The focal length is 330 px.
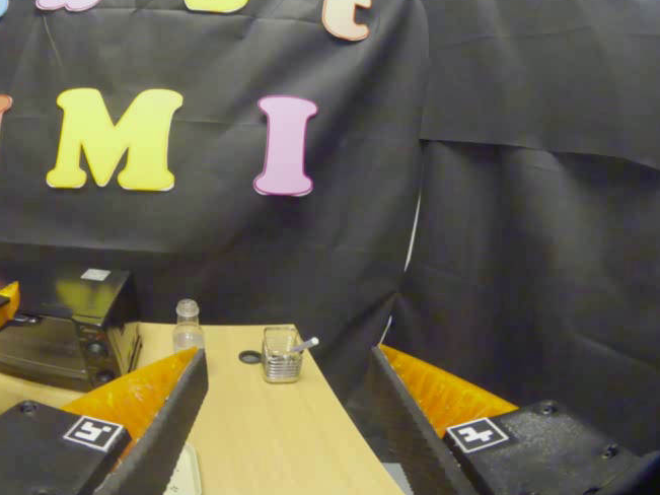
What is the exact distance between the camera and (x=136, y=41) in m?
0.578

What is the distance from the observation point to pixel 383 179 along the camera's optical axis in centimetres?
96.4

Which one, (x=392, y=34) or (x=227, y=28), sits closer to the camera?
(x=227, y=28)

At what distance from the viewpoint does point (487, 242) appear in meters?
0.803

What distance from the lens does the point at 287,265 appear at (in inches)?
35.77

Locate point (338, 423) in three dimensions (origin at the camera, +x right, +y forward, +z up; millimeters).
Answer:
(26, 498, -354)

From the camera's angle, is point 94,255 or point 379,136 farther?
point 379,136

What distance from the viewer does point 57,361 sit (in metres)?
0.377

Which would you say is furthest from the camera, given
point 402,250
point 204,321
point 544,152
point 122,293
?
point 402,250

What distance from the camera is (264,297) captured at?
907 mm

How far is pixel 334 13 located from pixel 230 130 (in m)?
0.578

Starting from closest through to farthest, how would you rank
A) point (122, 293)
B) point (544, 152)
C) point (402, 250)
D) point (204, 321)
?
point (122, 293)
point (544, 152)
point (204, 321)
point (402, 250)

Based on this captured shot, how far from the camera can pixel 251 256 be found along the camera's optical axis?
86.1 centimetres

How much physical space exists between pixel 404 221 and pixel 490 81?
1.885 ft

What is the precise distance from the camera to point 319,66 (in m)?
0.810

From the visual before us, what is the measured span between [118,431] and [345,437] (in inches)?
20.15

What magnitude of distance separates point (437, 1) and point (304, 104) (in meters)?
0.807

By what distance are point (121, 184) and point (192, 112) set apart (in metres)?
0.281

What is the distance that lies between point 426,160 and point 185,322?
880 millimetres

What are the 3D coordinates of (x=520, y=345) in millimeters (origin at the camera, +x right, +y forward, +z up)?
(487, 679, -281)

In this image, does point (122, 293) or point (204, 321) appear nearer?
point (122, 293)

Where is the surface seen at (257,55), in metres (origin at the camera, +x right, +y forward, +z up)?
(-0.183, 0.730, 0.600)

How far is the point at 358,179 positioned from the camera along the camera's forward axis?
941 mm
